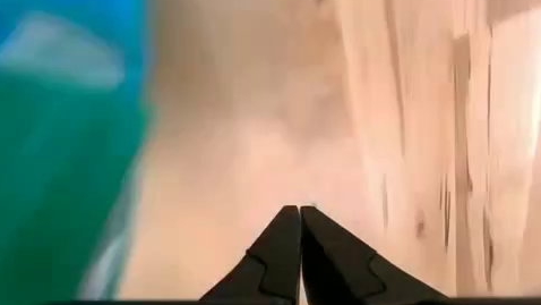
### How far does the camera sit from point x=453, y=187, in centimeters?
About 17.1 centimetres.

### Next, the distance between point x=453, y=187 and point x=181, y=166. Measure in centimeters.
About 12.4 centimetres.

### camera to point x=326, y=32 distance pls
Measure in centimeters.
About 12.3 centimetres.

